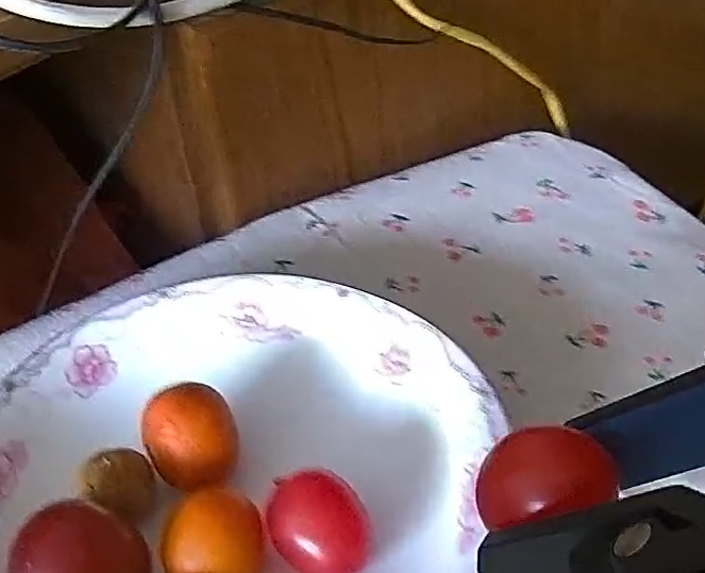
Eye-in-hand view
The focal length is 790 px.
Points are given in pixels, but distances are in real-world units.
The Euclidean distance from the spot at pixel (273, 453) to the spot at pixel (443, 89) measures 0.217 m.
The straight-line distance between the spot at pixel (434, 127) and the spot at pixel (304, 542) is 0.249 m.
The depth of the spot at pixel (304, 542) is 0.214 m.
